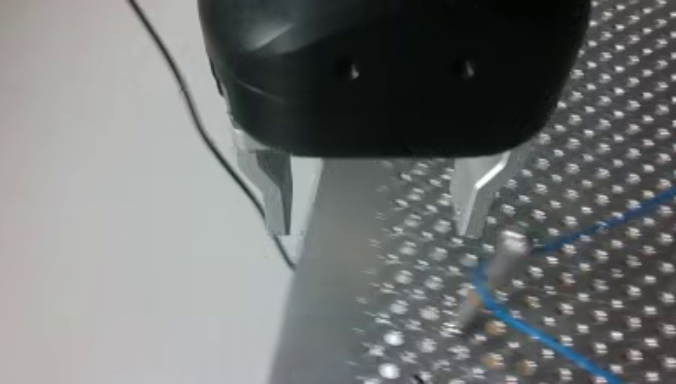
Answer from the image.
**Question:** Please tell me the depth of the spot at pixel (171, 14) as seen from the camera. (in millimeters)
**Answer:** 463 millimeters

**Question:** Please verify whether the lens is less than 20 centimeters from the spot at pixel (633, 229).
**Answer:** no

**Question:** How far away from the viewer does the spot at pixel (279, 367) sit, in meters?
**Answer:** 0.332 meters

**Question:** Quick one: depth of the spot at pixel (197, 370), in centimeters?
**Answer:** 33.5 centimeters

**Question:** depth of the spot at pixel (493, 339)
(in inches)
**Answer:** 13.0 inches

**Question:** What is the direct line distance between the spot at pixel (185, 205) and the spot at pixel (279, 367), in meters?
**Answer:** 0.135 meters

